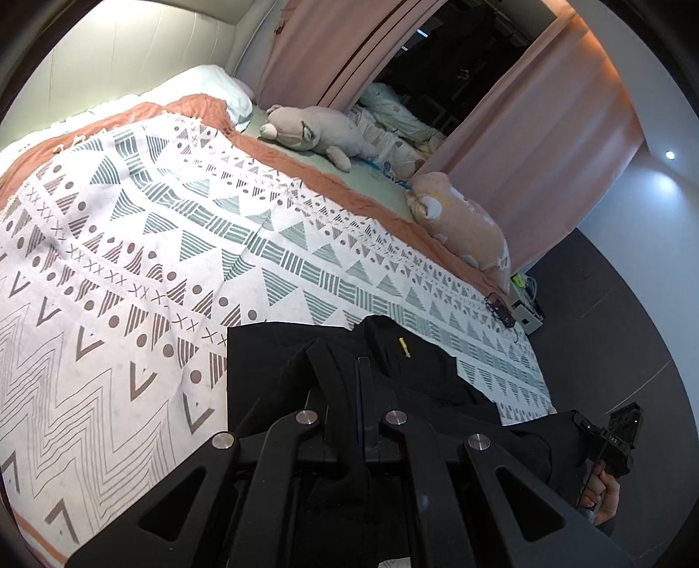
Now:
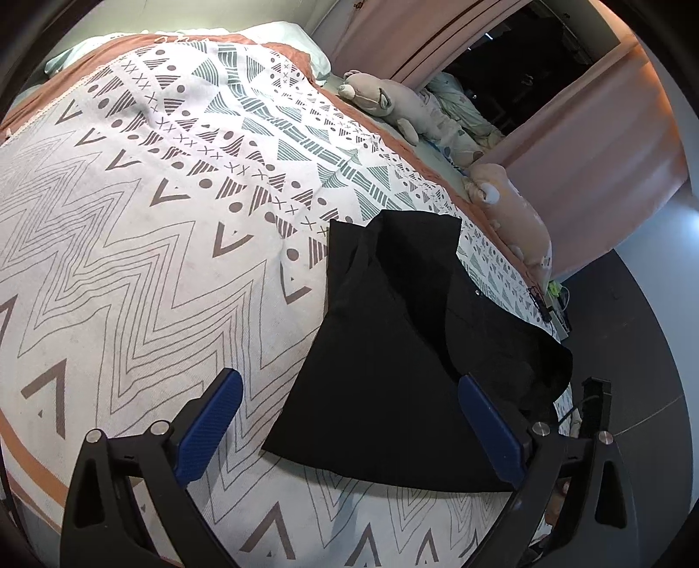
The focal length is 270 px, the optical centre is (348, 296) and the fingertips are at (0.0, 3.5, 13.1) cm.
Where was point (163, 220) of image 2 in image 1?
[89, 373]
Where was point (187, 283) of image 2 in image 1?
[118, 429]
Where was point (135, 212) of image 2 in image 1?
[67, 368]
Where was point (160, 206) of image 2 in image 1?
[83, 359]
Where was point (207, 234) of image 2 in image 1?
[123, 378]
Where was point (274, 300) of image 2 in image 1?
[179, 435]
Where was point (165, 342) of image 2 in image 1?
[116, 480]
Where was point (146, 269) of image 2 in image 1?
[88, 423]
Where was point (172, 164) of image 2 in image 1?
[85, 305]
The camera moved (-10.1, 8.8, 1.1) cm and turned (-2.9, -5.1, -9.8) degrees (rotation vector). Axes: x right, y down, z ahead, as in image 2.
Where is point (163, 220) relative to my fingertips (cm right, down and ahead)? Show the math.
Match in image 1: (89, 373)
Lens distortion: too large to triangulate
Depth by eye ≈ 17.9 cm
Right of the camera ≈ -15.3 cm
Down from the camera ≈ -6.3 cm
Offset = (right, down, depth) − fingertips = (-15.3, -6.3, 17.9) − (0.0, 3.5, 13.1) = (-15.3, -9.8, 4.8) cm
If I closed now, would that point be between the fingertips? no
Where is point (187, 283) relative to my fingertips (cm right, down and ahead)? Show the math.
Match in image 1: (118, 429)
Lens distortion: too large to triangulate
Depth by eye ≈ 16.9 cm
Right of the camera ≈ -11.6 cm
Down from the camera ≈ -0.9 cm
Offset = (right, down, depth) − fingertips = (-11.6, -0.9, 16.9) − (0.0, 3.5, 13.1) = (-11.6, -4.4, 3.8) cm
If I closed now, would that point be between the fingertips? no
